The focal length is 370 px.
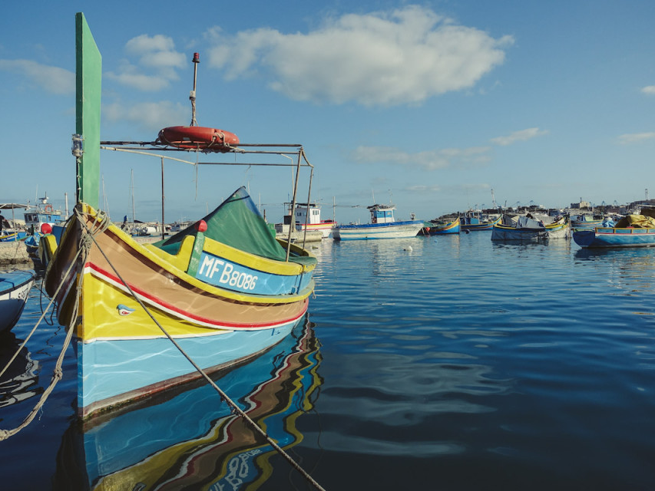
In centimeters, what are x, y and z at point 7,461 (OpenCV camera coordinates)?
(-297, 200, 341)

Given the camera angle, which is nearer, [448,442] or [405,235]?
[448,442]

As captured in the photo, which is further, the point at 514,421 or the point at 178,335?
the point at 178,335

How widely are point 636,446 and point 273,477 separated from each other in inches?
127

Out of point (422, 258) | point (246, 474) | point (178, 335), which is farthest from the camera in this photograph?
point (422, 258)

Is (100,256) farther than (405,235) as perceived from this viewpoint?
No

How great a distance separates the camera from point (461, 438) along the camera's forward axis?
3.58 metres

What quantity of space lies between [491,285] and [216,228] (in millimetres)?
9860

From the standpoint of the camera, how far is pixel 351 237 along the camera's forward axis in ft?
161

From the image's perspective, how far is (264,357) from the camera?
19.9 ft

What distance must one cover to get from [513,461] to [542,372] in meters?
2.29

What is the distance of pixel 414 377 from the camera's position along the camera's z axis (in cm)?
508

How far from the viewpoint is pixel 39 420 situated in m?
4.17

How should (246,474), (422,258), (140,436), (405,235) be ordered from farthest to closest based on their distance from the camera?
1. (405,235)
2. (422,258)
3. (140,436)
4. (246,474)

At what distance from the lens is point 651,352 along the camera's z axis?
571 centimetres

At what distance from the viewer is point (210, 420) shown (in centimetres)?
407

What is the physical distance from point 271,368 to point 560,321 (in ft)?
19.8

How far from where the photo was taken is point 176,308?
4459mm

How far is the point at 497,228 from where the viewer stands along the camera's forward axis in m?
41.1

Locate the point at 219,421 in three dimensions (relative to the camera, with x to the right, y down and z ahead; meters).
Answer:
(-1.18, 1.93, 4.03)

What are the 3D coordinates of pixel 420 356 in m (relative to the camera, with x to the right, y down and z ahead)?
(1.47, 1.76, 5.87)

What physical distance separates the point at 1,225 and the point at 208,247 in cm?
4234

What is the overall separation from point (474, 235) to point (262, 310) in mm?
55019
